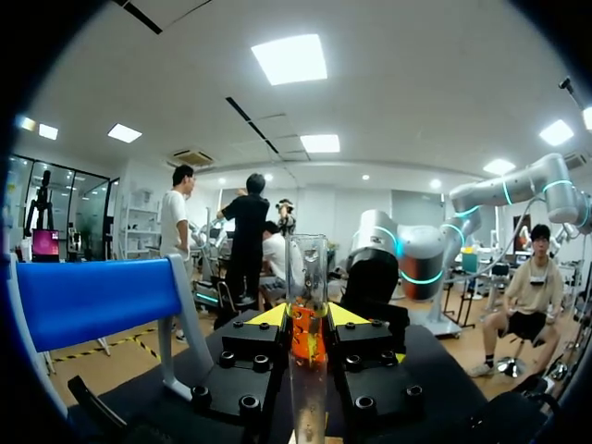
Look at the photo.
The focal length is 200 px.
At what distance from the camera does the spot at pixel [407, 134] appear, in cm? about 238.0 cm
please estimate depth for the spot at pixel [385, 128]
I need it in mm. about 2349 mm
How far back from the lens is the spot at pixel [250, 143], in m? about 3.083 m
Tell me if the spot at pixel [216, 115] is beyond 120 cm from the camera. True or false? true
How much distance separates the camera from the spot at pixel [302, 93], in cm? about 180.8 cm
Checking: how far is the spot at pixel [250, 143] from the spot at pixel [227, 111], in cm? about 101.3 cm
